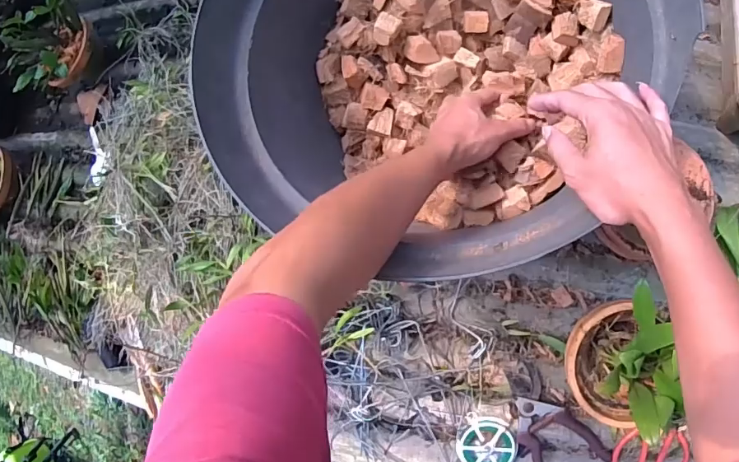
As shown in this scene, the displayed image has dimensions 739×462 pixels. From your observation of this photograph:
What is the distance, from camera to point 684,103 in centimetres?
62.6

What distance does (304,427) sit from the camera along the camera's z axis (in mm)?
235

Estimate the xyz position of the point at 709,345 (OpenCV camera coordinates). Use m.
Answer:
(0.213, 0.073, 0.263)

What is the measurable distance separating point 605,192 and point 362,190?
0.582 ft

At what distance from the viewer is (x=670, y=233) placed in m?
0.30

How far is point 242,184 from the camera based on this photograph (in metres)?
0.46

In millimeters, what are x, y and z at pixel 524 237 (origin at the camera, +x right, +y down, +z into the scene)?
(137, 6, 433)

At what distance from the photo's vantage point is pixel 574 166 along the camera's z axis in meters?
0.36

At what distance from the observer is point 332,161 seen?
0.63 metres

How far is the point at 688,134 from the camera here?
0.61 m

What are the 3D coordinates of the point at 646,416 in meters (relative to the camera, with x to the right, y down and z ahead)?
(0.274, 0.189, 0.432)

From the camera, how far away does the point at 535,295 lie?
66.8 centimetres

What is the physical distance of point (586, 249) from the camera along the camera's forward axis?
0.66m
